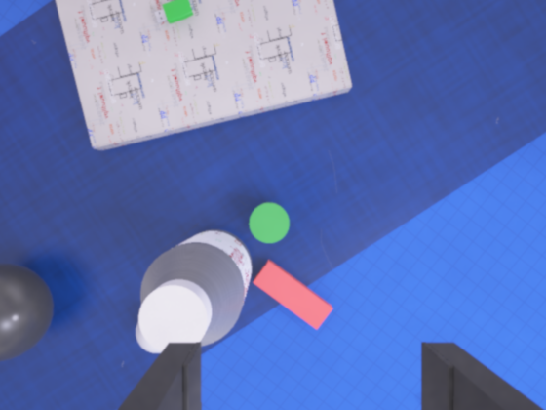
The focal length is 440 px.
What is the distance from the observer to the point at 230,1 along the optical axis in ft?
1.02

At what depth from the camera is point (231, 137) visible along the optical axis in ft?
1.08

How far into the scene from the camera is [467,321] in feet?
1.09

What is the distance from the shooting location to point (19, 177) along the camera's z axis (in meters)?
0.33

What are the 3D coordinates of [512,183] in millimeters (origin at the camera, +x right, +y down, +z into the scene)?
(179, -16, 331)

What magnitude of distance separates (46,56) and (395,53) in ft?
0.85

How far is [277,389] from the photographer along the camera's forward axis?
1.099 feet

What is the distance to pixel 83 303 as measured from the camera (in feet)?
1.09

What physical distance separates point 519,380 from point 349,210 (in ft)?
0.61

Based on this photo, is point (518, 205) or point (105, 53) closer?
point (105, 53)

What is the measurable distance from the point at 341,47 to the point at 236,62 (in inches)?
2.95

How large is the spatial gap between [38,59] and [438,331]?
1.198 ft

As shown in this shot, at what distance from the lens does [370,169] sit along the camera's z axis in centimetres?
33.0

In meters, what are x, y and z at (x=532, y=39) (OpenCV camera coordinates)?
(0.191, -0.121, 0.328)

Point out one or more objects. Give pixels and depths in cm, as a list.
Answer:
- block (292,294): 32.2 cm
- bottle (195,290): 19.3 cm
- book (197,54): 31.1 cm
- cylinder (269,223): 30.3 cm
- ball (0,312): 27.1 cm
- plug (175,11): 30.4 cm

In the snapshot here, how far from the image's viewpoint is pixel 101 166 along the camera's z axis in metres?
0.33
